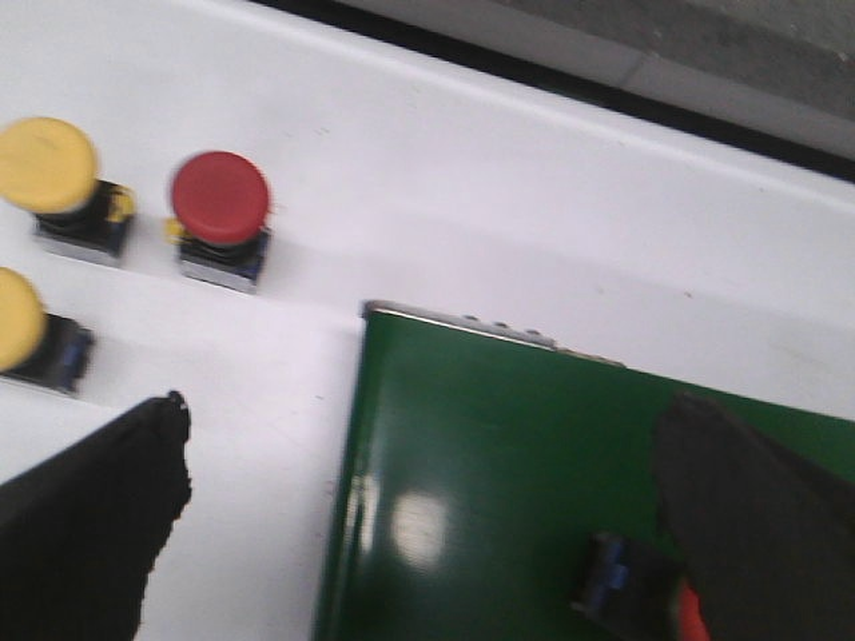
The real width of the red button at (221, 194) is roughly 3.5 cm.
